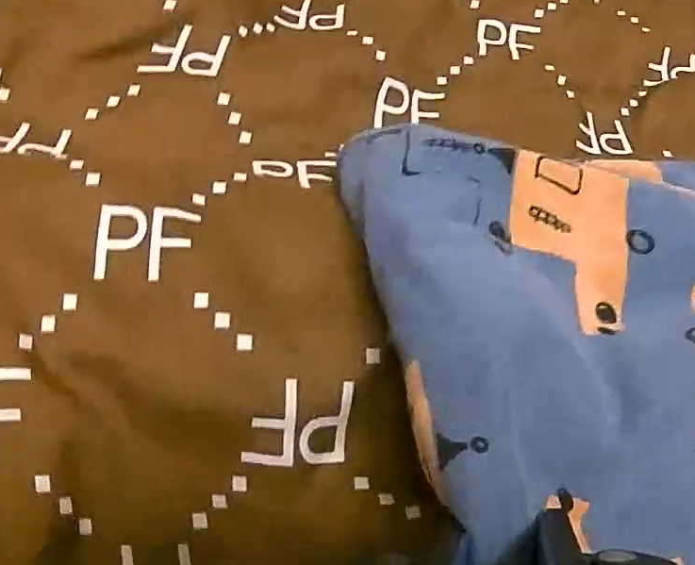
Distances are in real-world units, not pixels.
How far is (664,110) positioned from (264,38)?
204 mm

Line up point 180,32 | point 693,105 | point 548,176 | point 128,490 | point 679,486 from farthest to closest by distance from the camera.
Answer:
point 693,105, point 180,32, point 548,176, point 128,490, point 679,486

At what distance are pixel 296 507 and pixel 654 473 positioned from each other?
10.3 cm

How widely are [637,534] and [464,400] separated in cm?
5.7

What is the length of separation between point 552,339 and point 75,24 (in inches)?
8.60

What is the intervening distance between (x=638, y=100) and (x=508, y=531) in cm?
27.6

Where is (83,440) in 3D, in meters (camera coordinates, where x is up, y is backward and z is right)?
(-0.042, -0.188, -0.077)

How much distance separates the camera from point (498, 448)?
0.160 m

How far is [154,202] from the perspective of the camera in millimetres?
223

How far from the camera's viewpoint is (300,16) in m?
0.310

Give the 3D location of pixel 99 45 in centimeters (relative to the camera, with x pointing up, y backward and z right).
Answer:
(9.4, -25.8, -10.2)

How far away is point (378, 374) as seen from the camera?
0.211m

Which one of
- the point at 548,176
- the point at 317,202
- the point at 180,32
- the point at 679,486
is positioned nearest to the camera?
the point at 679,486

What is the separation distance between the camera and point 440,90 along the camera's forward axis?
1.045 ft

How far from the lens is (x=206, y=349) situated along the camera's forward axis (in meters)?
0.203

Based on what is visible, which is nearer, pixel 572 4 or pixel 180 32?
pixel 180 32

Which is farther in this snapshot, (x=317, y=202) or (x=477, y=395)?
(x=317, y=202)

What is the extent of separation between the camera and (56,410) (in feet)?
0.613

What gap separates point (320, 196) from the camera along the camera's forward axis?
244 millimetres

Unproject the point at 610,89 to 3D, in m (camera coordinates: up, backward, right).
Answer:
(0.104, -0.339, 0.132)

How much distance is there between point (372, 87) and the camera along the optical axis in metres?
0.304

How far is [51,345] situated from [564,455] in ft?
0.480

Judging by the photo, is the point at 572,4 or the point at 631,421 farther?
the point at 572,4
